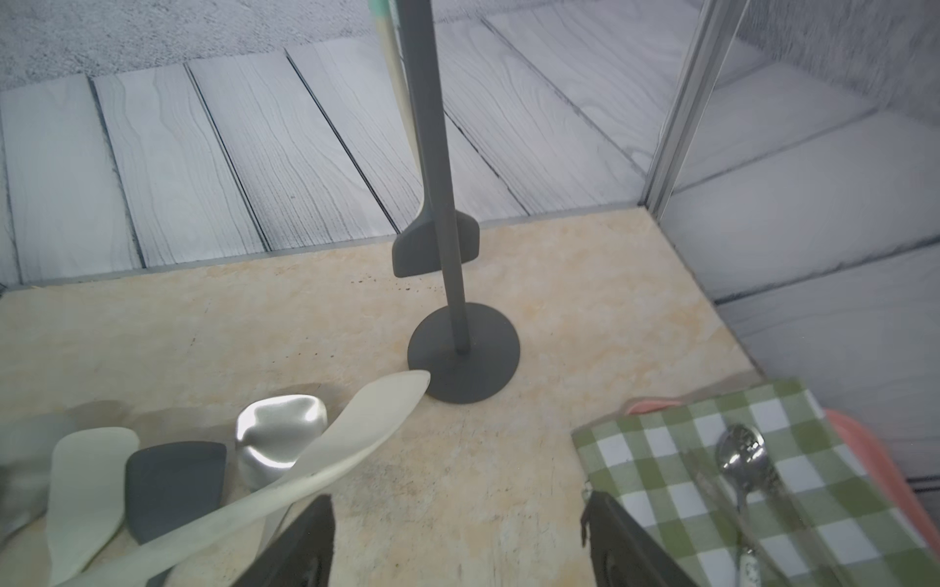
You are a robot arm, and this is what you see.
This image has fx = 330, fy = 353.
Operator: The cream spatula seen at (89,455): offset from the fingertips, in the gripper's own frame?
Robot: Left by 0.372 m, down by 0.174 m and forward by 0.166 m.
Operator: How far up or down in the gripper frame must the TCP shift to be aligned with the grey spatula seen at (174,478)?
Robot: Down by 0.181 m.
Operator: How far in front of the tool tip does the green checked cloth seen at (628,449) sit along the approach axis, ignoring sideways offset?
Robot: 0.158 m.
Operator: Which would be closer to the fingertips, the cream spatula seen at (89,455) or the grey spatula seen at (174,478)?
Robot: The grey spatula.
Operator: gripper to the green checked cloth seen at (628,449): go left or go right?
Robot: Right.
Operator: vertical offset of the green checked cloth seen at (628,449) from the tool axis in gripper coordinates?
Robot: Down by 0.154 m.
